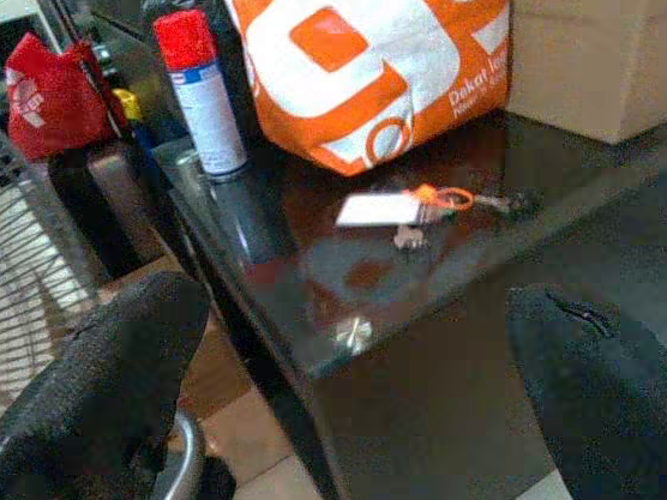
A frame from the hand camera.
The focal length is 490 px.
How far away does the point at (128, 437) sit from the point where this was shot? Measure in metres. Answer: ~0.068 metres
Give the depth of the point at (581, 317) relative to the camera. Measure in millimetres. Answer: ~80 millimetres
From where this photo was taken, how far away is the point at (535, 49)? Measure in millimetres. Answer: ~585 millimetres
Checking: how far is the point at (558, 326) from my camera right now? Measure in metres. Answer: ~0.082 metres
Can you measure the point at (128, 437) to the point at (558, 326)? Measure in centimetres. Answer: ~7.0 centimetres
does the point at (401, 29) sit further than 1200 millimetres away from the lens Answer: No
